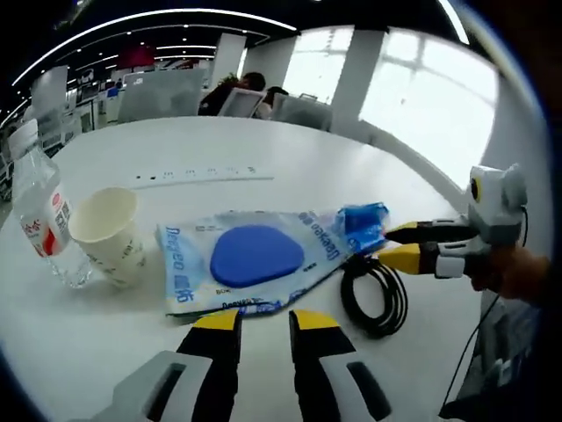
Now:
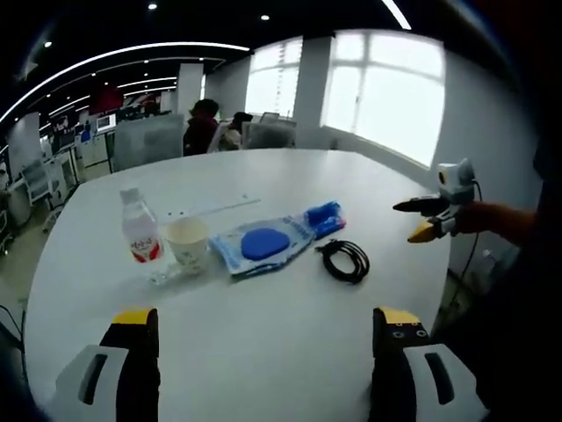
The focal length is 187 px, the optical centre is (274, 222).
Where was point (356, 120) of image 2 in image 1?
[397, 122]
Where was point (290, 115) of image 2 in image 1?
[328, 102]
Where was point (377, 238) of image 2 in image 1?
hidden
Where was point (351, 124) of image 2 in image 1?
[392, 124]
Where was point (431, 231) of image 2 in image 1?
moved
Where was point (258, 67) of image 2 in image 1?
[303, 48]
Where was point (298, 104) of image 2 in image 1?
[339, 92]
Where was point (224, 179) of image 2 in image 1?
[232, 144]
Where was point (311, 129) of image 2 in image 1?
[348, 120]
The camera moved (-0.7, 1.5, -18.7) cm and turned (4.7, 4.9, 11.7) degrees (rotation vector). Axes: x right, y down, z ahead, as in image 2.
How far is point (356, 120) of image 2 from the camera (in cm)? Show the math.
Match in image 1: (397, 122)
Lens distortion: too large to triangulate
Estimated depth ≈ 215.2 cm
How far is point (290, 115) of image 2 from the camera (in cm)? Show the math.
Match in image 1: (328, 102)
Lens distortion: too large to triangulate
Estimated depth ≈ 309.5 cm
